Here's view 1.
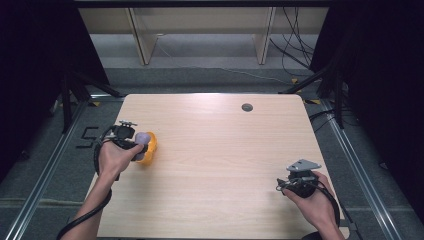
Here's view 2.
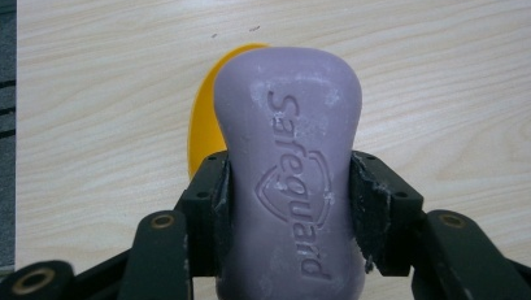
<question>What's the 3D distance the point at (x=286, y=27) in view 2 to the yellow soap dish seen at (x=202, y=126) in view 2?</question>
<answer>around 13 cm</answer>
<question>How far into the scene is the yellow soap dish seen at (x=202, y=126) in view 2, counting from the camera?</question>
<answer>around 15 cm</answer>
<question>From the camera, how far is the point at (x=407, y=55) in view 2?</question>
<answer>around 23 cm</answer>
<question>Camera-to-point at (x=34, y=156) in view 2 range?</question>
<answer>around 19 cm</answer>
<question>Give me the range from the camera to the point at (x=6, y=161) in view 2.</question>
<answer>around 71 cm</answer>
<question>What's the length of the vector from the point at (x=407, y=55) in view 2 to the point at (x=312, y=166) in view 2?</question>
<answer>around 20 cm</answer>
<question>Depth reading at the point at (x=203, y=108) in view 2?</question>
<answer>around 16 cm</answer>
